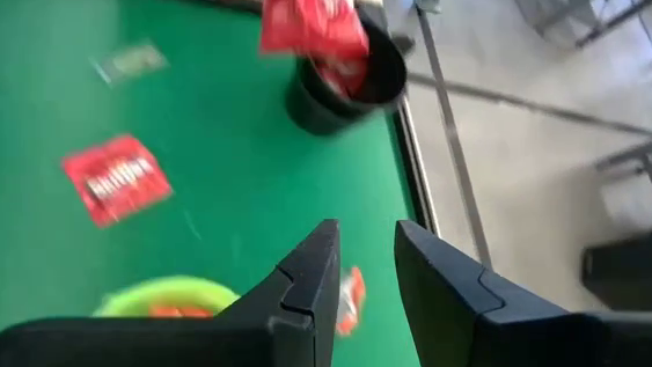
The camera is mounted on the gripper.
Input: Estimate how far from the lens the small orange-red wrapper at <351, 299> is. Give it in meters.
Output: 0.449
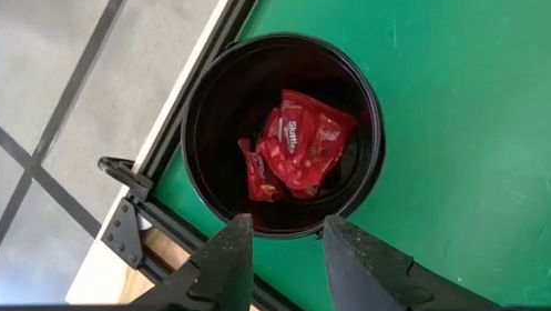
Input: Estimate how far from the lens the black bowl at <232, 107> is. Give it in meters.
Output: 0.319
